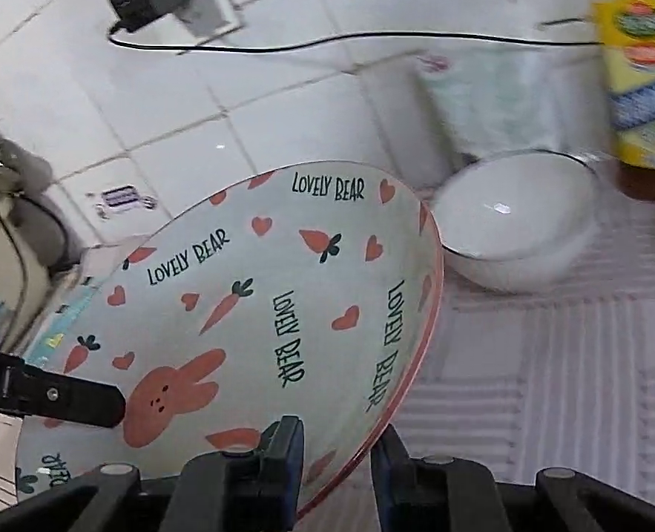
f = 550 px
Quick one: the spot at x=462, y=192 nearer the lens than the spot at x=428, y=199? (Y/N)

Y

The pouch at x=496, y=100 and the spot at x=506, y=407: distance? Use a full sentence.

A straight line from the pouch at x=496, y=100 to the spot at x=506, y=407 would be 23.3 centimeters long.

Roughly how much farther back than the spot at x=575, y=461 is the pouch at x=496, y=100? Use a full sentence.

The distance from the camera to the pouch at x=496, y=100 minus the distance to the spot at x=575, y=461 comes out to 14.6 centimeters.

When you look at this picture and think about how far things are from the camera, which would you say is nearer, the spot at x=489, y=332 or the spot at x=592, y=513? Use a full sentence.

Of the spot at x=592, y=513 and the spot at x=489, y=332, the one nearer the lens is the spot at x=592, y=513.

